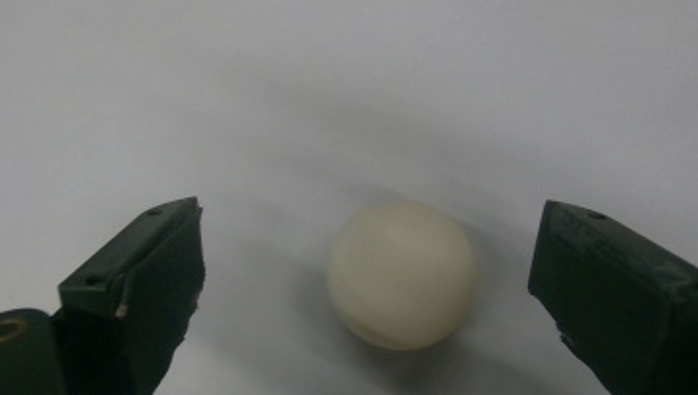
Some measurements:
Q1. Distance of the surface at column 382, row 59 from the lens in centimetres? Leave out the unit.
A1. 17.1

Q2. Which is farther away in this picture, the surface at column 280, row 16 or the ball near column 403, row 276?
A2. surface at column 280, row 16

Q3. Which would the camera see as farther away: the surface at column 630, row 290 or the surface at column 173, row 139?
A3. surface at column 173, row 139

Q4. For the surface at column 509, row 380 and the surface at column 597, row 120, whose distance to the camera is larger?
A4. surface at column 597, row 120

